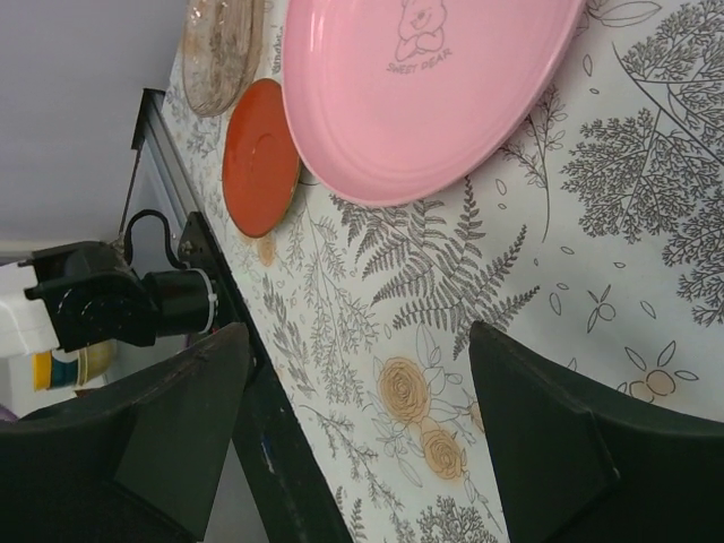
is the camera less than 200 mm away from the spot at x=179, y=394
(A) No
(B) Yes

B

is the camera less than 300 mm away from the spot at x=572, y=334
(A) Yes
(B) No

A

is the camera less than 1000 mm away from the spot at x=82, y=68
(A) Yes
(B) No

A

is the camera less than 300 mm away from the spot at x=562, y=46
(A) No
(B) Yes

B

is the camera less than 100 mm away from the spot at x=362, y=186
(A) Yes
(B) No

B

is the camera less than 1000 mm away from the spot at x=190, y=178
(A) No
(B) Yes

B

